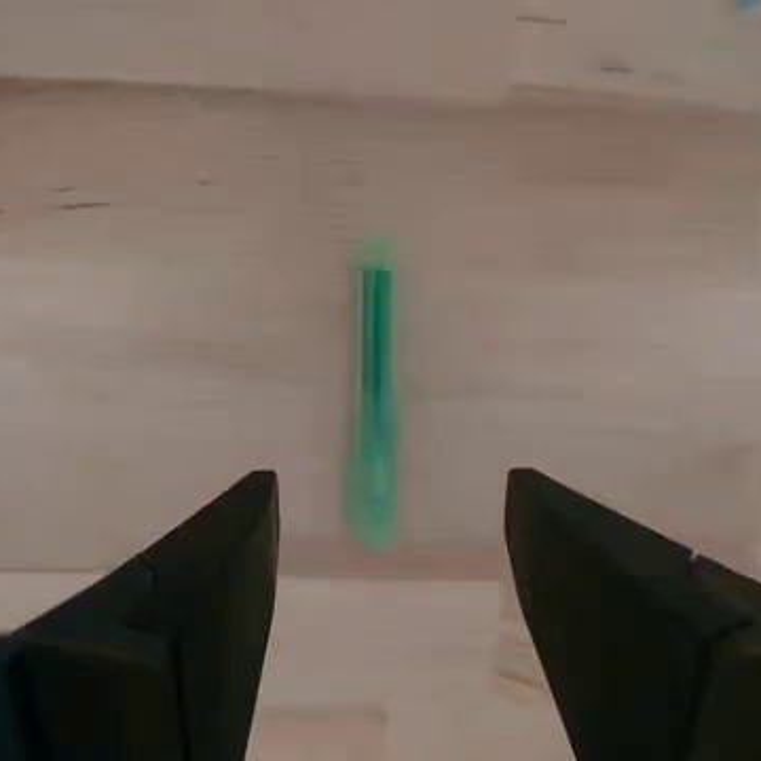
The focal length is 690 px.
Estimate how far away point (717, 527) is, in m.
0.214
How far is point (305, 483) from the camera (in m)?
0.203
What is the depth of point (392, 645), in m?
0.218
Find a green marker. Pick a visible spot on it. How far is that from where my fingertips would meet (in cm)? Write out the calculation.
Where the fingertips would meet: at (398, 506), depth ≈ 11.0 cm
Green marker: at (373, 402), depth ≈ 19.8 cm
Ahead = object depth - fingertip depth = 19.8 - 11.0 = 8.8 cm
Right of the fingertips ≈ 0.1 cm
Down from the fingertips ≈ -1.5 cm
Total distance = √(ahead² + right² + down²) = √(8.8² + 0.1² + (-1.5)²) = 8.9 cm
